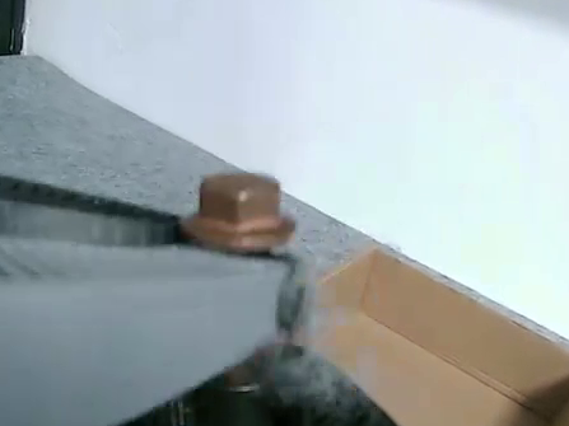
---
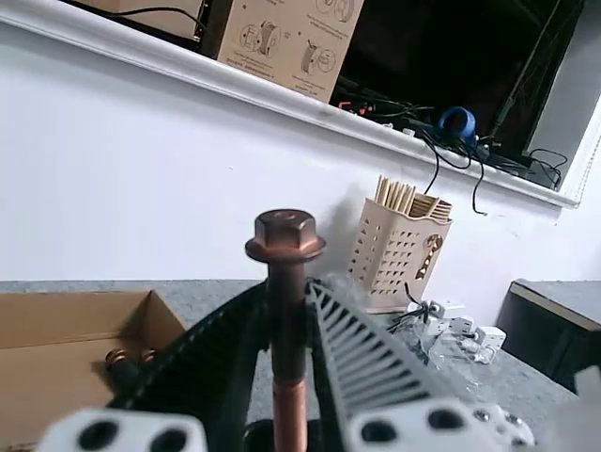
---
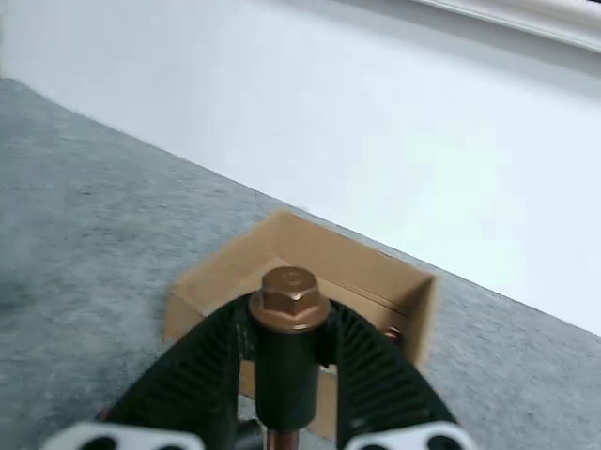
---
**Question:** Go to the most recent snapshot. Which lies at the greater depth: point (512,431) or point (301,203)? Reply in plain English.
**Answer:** Point (301,203) is more distant.

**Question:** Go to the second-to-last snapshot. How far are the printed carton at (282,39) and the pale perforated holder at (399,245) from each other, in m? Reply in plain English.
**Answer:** I'd say 0.317 metres.

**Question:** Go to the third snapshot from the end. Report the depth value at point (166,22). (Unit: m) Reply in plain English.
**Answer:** It's about 0.584 metres away.

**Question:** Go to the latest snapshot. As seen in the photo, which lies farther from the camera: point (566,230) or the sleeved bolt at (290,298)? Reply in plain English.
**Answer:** Point (566,230) is further away.

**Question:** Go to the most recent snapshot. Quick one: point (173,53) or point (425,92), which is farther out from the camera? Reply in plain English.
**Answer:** Point (173,53) lies farther out.

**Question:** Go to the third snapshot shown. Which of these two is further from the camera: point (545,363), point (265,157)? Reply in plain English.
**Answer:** Point (265,157) is the farther one.

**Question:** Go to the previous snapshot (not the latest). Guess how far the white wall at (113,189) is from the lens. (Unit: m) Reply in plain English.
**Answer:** Roughly 0.456 metres from the viewpoint.

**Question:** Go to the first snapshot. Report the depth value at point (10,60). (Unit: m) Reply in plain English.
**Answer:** Close to 0.689 metres.

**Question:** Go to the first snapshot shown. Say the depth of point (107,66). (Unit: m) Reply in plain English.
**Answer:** 0.647 metres.

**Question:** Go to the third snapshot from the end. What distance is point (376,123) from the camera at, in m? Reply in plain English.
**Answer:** Point (376,123) sits about 0.486 metres away.

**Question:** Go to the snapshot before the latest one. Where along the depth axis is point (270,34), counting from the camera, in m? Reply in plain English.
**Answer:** Around 0.509 metres.

